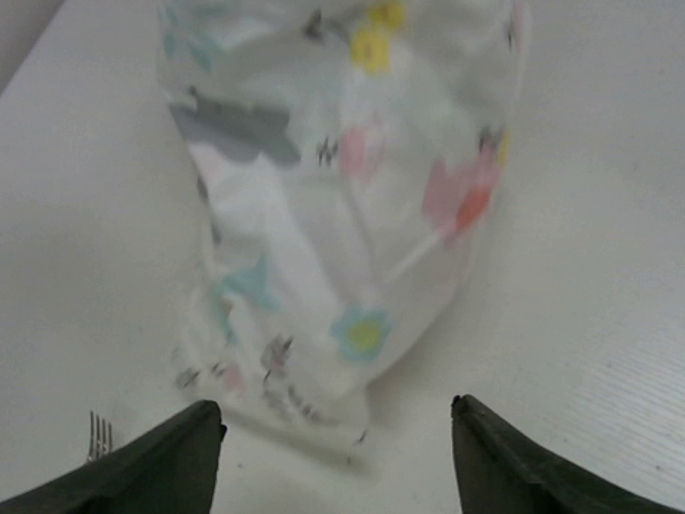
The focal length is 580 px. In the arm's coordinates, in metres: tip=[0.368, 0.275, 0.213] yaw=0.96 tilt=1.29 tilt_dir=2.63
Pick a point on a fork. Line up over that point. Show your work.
Fork: pixel (100, 429)
Going straight down, the gripper lands at: (462, 496)
Error right in the picture ≈ -0.248 m
Error up in the picture ≈ 0.058 m
Picture right, in the arm's axes = (cos(yaw), sin(yaw)) = (cos(0.96), sin(0.96)) = (0.574, 0.819)
Picture up, in the arm's axes = (-sin(yaw), cos(yaw)) = (-0.819, 0.574)
Move = error right × picture right + error up × picture up = -0.248 × (0.574, 0.819) + 0.058 × (-0.819, 0.574) = (-0.190, -0.170) m
New position = tip + move = (0.368, 0.275) + (-0.190, -0.170) = (0.178, 0.105) m
Length of the move = √((-0.190)² + (-0.170)²) = 0.255 m
Lined up already (within 0.02 m)? 0.255 ≥ 0.02, so no
